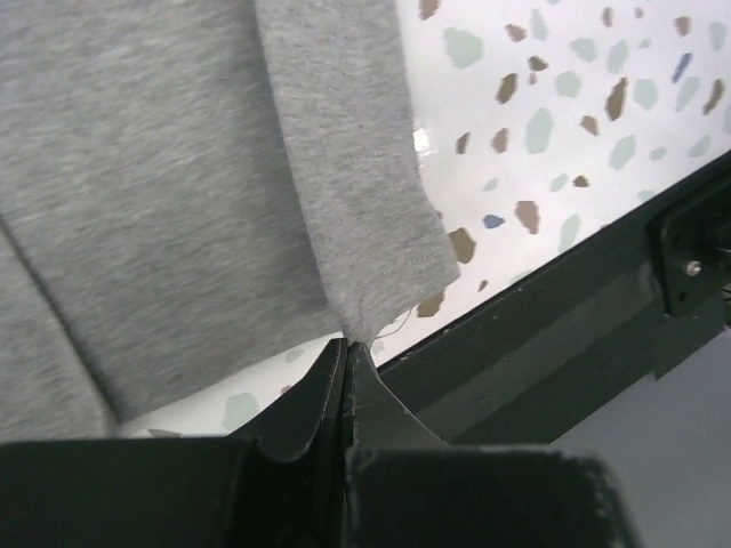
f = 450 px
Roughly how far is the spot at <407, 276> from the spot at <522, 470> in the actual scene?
170 millimeters
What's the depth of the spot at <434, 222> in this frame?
201 millimeters
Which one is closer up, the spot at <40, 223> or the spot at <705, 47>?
The spot at <40, 223>
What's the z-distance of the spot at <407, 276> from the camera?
201 millimeters
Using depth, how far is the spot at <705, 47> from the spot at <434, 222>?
182 millimeters
